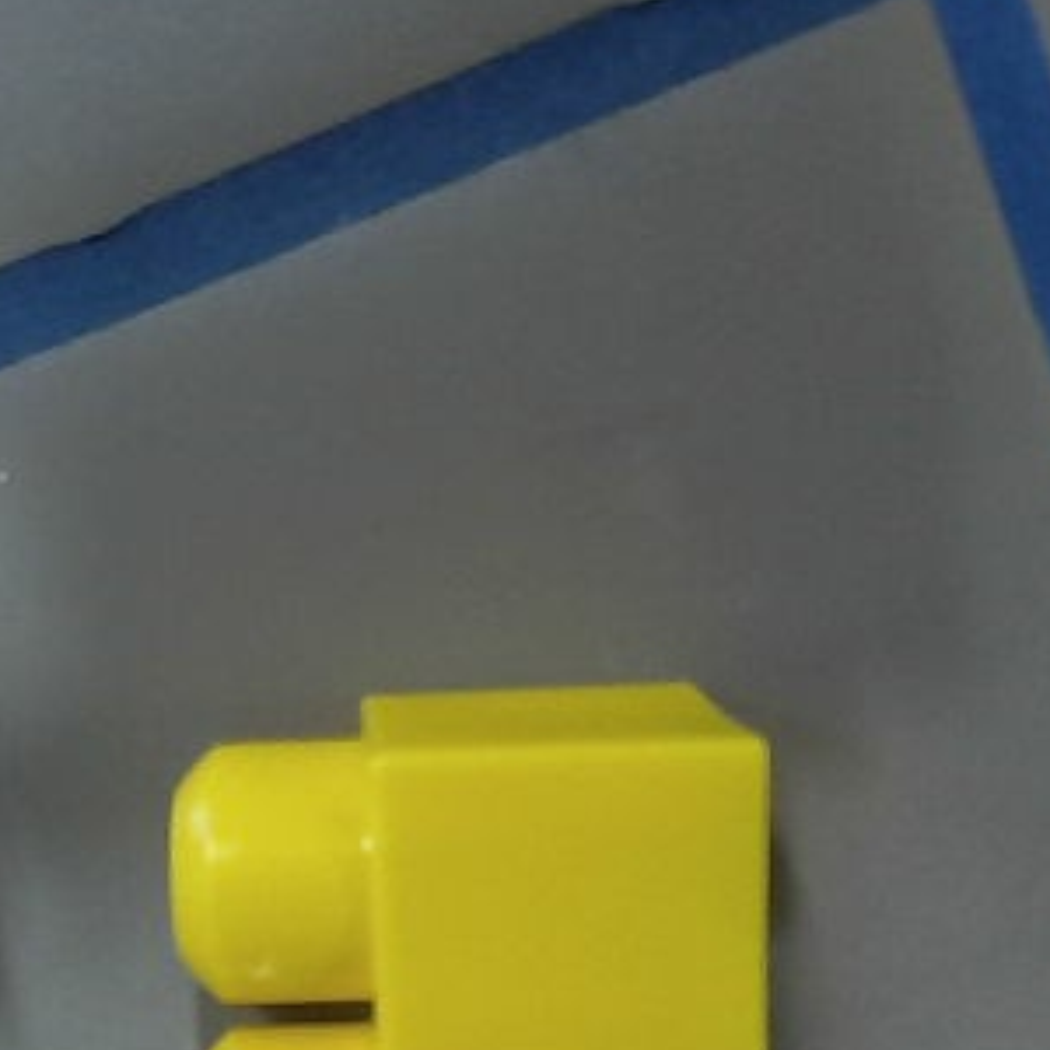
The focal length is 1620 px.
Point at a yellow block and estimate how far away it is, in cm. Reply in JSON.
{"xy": [509, 869], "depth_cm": 15.4}
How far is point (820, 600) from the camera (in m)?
0.179
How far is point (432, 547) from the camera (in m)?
0.178
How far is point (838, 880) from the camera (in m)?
0.185
